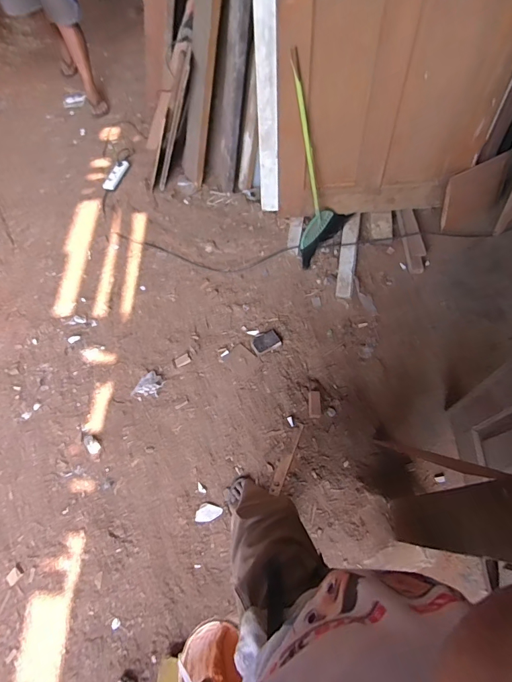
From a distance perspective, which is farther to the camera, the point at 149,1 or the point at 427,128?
the point at 149,1

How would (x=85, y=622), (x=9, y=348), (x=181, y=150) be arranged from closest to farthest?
(x=85, y=622), (x=9, y=348), (x=181, y=150)

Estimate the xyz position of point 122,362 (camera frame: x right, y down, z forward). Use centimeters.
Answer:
(-54.8, 8.7, 156.5)

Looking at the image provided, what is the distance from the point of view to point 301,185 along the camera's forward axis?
1.688 m

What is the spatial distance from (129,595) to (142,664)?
18.6 cm

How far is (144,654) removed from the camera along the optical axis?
45.56 inches

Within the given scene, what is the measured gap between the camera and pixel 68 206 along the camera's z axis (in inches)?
79.22

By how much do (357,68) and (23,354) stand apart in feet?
5.690

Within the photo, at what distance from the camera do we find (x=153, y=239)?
182.7cm

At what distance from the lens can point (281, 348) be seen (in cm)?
154.2

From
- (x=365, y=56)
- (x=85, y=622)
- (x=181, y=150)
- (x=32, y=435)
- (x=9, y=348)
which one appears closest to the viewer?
(x=85, y=622)

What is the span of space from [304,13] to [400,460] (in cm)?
153.0

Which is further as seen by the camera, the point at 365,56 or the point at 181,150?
the point at 181,150

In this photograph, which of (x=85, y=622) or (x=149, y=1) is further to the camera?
(x=149, y=1)

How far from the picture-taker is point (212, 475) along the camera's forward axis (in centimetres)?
134.2

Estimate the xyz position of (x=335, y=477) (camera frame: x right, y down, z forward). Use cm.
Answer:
(27.5, 47.2, 131.5)

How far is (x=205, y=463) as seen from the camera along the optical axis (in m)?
1.364

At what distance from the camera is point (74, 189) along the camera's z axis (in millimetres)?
2079

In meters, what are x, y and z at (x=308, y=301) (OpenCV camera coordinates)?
(0.229, -0.170, 1.650)

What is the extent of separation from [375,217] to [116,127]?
160.5 centimetres

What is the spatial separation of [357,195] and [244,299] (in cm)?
71.3

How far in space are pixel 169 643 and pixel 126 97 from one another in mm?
2805

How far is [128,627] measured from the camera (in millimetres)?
1188
